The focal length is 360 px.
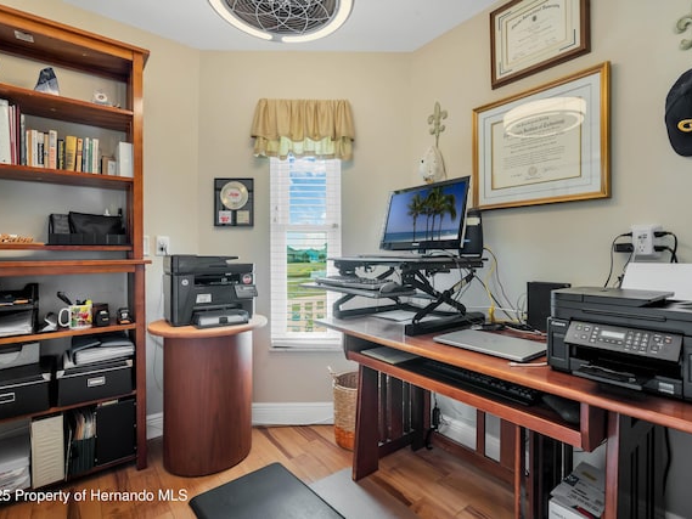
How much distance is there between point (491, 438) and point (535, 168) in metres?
1.51

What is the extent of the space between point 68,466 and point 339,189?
216cm

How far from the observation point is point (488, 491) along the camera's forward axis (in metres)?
1.81

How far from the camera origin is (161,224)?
2415 mm

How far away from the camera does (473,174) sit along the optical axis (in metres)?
2.11

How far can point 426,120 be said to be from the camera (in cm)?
245

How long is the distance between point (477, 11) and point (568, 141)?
40.0 inches

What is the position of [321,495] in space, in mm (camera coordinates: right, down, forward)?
(-118, 1160, 1791)

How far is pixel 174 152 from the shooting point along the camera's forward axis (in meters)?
2.46

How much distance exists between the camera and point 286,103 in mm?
2474

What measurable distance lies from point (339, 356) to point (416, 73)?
2.06 m

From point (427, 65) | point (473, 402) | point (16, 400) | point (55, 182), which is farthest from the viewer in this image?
point (427, 65)

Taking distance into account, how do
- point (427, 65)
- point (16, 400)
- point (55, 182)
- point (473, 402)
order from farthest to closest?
point (427, 65), point (55, 182), point (16, 400), point (473, 402)

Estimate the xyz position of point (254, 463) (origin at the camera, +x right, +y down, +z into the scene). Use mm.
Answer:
(-511, 1150, 2061)

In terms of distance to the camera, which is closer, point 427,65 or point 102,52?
point 102,52

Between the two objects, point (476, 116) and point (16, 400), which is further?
point (476, 116)

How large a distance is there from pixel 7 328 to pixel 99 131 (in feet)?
3.91

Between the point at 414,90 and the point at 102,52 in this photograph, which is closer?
the point at 102,52

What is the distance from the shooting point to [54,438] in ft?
5.91

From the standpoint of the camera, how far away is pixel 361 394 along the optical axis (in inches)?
74.9

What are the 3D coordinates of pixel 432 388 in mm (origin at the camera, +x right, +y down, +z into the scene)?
(343, 510, 1430)

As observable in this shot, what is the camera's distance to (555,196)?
174 centimetres

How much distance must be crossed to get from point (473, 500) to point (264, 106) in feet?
8.52
